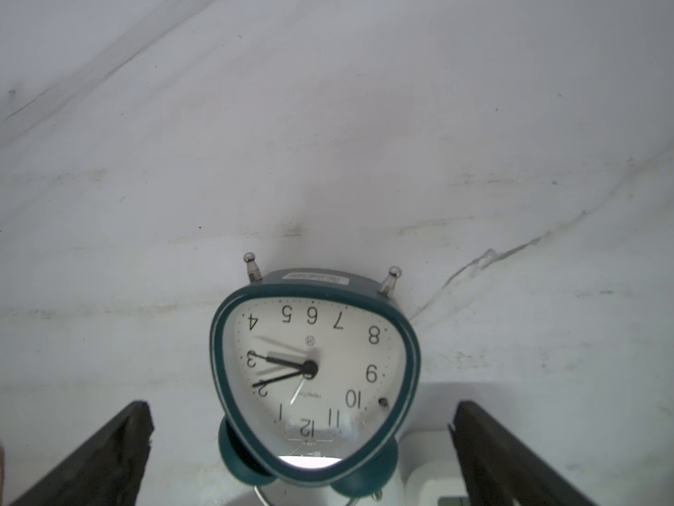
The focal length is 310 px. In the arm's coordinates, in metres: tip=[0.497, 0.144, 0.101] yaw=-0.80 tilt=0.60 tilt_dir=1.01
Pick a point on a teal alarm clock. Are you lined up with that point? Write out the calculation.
Teal alarm clock: pixel (313, 378)
Where the gripper would land, going straight down: (316, 383)
Offset right in the image ≈ -0.001 m
Offset up in the image ≈ 0.002 m
Image right, in the arm's axes = (cos(yaw), sin(yaw)) = (cos(-0.80), sin(-0.80)) = (0.697, -0.717)
Image up, in the arm's axes = (-sin(yaw), cos(yaw)) = (0.717, 0.697)
Move = offset right × image right + offset up × image up = -0.001 × (0.697, -0.717) + 0.002 × (0.717, 0.697) = (0.001, 0.002) m
Goal = tip + move = (0.497, 0.144) + (0.001, 0.002) = (0.498, 0.146) m
Distance to move = √(0.001² + 0.002²) = 0.002 m
Lined up (within 0.02 m)? 0.002 < 0.02, so yes
